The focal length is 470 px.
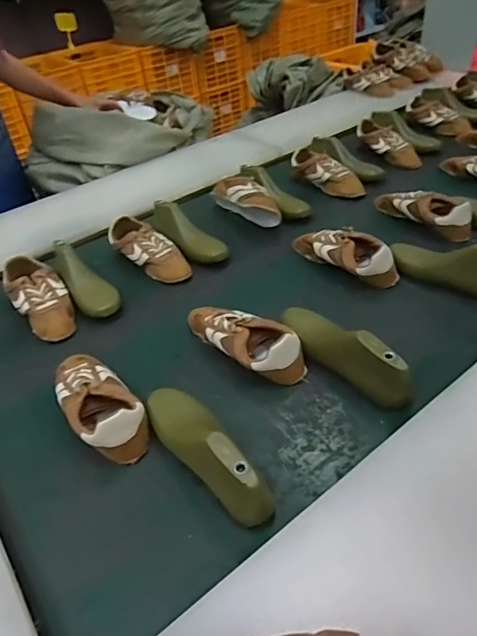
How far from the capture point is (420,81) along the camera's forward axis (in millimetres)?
1806

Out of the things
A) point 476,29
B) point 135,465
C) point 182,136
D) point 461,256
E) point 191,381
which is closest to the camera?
point 135,465

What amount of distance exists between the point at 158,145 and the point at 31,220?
490 millimetres

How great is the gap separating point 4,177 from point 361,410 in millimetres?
1199

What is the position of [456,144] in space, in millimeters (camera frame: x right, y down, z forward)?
(677, -538, 1463)

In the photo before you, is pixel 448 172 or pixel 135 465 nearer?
pixel 135 465

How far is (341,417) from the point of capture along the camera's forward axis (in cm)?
68.8

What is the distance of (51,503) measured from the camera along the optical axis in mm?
624

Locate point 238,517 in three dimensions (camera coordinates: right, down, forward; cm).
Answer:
(0.0, 24.2, 57.2)

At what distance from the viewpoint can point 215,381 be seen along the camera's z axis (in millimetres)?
768

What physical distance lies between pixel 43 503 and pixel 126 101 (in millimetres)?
1510

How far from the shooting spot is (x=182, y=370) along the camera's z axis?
78.4 centimetres

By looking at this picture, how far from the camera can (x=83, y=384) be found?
27.40 inches

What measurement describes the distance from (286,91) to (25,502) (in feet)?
5.41

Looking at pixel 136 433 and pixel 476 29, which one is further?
pixel 476 29

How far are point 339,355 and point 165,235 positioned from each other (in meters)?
0.54

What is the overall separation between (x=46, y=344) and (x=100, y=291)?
15.1cm

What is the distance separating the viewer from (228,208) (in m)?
1.19

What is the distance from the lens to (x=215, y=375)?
2.556ft

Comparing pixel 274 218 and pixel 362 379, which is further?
pixel 274 218

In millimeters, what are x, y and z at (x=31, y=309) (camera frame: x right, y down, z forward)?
(-393, -16, 897)

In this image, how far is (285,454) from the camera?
652mm

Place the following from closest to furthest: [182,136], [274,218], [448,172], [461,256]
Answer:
[461,256]
[274,218]
[448,172]
[182,136]
